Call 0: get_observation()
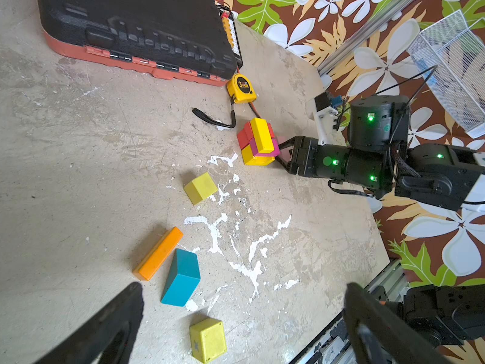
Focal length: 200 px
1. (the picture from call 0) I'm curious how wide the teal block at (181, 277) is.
3.6 centimetres
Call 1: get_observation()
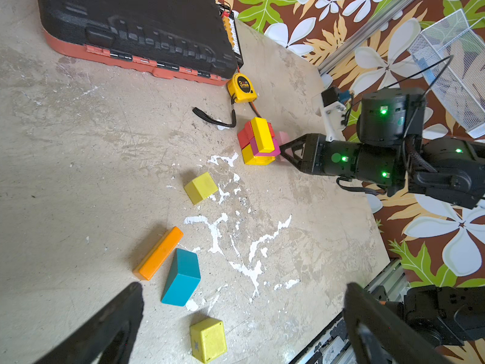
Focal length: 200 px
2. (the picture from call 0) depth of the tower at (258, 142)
35.2 centimetres
